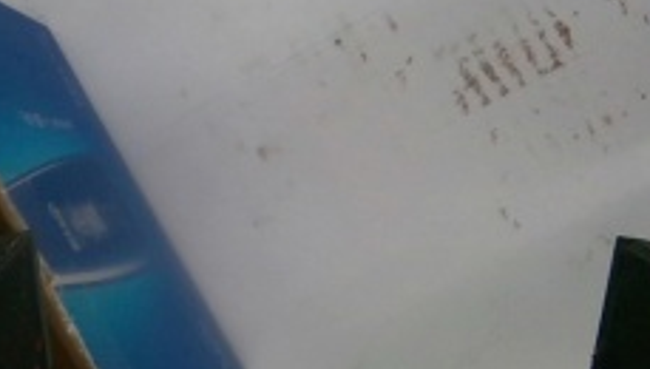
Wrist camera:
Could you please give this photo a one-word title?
Smudges
Measure how far pixel [293, 21] and pixel [410, 43] are from each other. (Unit: meters) Round it. Reply in plain English.
Roughly 0.07 meters.
What is the depth value of pixel [395, 120]? (Unit: meters) Round it. Reply in plain English.
Roughly 0.36 meters from the viewpoint.
Find the real distance, not the image one, between the open blue cardboard box @ [80, 231] and pixel [387, 273]. (Unit: meters) Round it. Reply in plain English.
About 0.19 meters.
How far into the scene is the open blue cardboard box @ [80, 231], counting from the camera? (Unit: meters) Round it. Reply in plain English.
Close to 0.25 meters.
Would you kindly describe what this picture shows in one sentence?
A blurry close-up shows a pale surface with reddish-brown marks and specks, a blue box-like object on the left, and dark gripper fingers at the lower edges.
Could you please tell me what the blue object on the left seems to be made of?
Printed cardboard, it seems
